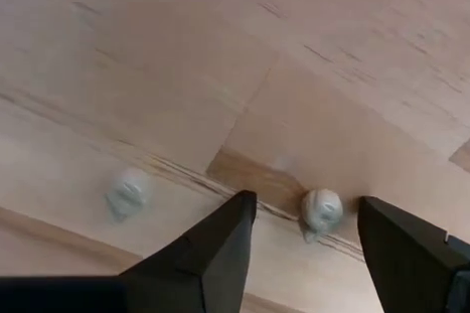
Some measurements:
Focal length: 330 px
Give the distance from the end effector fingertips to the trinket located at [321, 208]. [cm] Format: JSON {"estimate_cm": 1.2}
